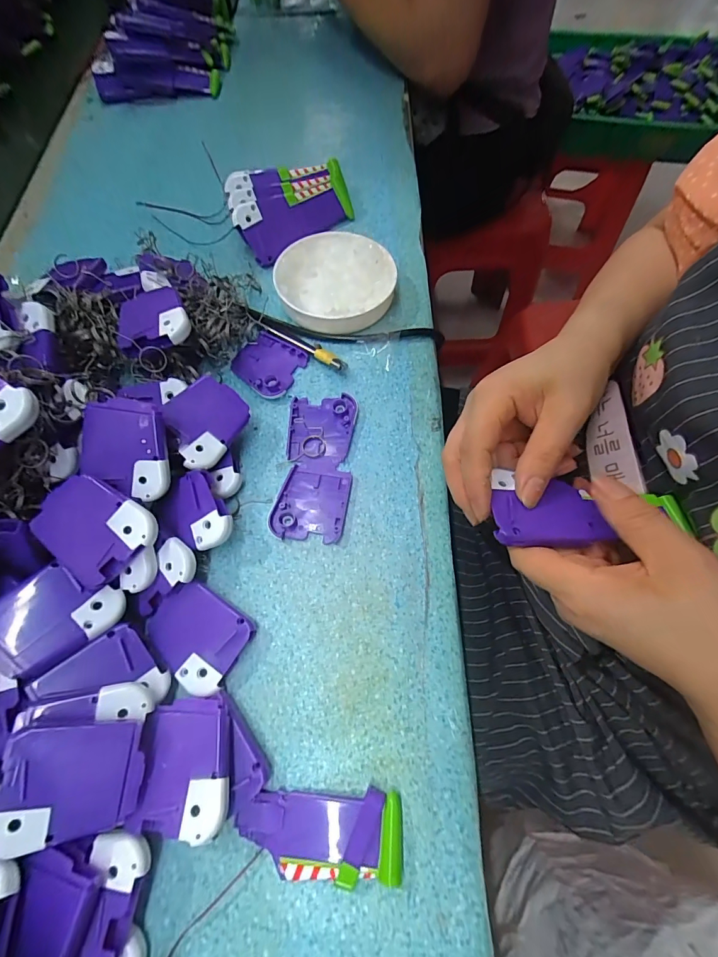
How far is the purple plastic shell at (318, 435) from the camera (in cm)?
31.3
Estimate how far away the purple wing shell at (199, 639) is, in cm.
25.5
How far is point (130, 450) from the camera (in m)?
0.25
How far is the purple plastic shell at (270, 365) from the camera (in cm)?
33.9
